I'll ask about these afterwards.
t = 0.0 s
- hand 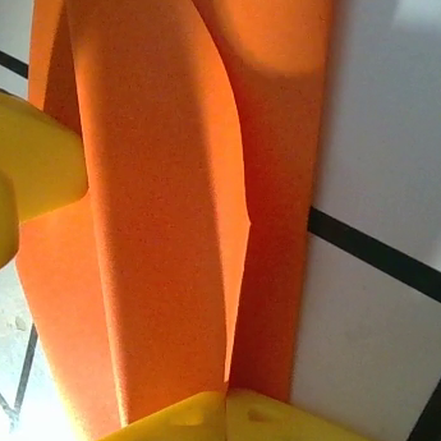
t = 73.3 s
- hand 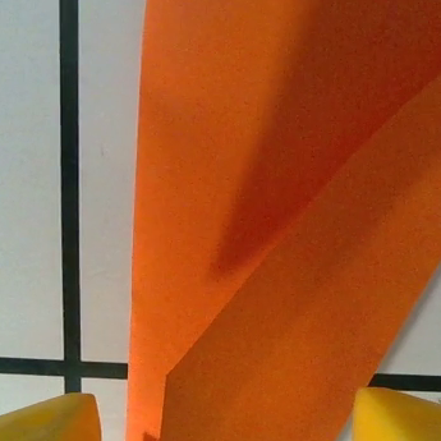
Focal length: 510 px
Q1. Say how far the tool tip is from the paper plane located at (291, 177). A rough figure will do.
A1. 5 cm

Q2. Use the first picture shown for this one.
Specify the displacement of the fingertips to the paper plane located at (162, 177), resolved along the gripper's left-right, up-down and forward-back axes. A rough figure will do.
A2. left by 1 cm, up by 4 cm and forward by 3 cm

